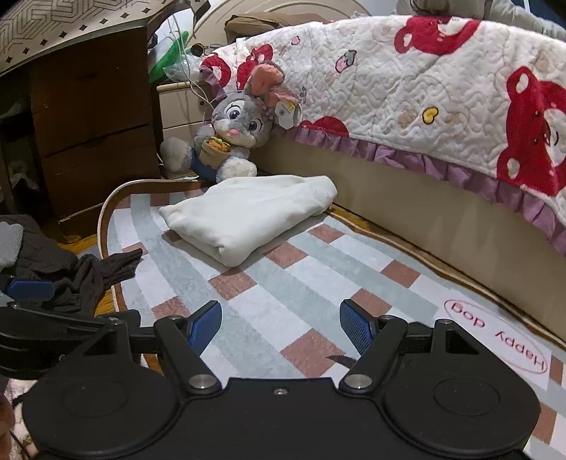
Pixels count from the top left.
Query: Pixel (314, 123) closer than pixel (383, 85)?
Result: no
Query: does pixel (85, 189) exceed 1000 mm in distance from the camera
Result: no
Query: please estimate depth for pixel (374, 248)
[mm]
Result: 577
Query: is pixel (257, 181) closer than 550 mm to the camera
Result: no
Query: Estimate depth: pixel (256, 159). [mm]
Result: 1009
Query: Determine whether pixel (235, 450) is located at a distance greater than 88 mm from the camera.
Result: no
